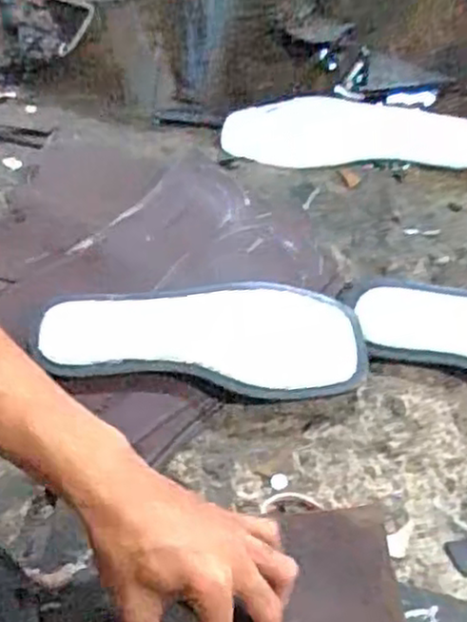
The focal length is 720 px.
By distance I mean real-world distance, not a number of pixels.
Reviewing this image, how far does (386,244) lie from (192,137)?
0.220 metres

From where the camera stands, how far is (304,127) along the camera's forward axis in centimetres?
69.7

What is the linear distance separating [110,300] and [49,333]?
0.169 feet

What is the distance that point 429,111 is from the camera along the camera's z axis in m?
0.711

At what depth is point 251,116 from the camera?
0.705 m

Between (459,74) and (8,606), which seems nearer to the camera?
(8,606)

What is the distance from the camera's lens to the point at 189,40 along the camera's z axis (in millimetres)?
778

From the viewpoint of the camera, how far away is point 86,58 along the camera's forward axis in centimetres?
75.8

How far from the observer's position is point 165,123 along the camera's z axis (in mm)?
711

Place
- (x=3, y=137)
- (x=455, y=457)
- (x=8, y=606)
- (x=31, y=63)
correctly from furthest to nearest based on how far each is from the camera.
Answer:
1. (x=31, y=63)
2. (x=3, y=137)
3. (x=455, y=457)
4. (x=8, y=606)

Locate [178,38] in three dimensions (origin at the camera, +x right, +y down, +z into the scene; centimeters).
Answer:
(-5.7, -28.0, 78.2)

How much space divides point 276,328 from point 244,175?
17.3cm

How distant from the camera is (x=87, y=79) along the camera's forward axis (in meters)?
0.747

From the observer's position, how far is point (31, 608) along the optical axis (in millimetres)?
454

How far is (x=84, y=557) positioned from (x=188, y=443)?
0.110m

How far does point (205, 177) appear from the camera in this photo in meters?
0.623

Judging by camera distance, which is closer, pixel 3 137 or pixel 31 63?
pixel 3 137

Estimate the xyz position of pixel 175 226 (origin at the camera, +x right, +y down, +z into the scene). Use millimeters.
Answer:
(-46, -65, 575)

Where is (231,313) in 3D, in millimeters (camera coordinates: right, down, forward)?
(-1, 3, 535)

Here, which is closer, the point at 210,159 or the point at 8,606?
the point at 8,606

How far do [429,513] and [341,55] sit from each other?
1.542 ft

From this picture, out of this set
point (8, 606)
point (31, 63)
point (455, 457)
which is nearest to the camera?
point (8, 606)

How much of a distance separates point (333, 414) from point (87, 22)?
19.05 inches
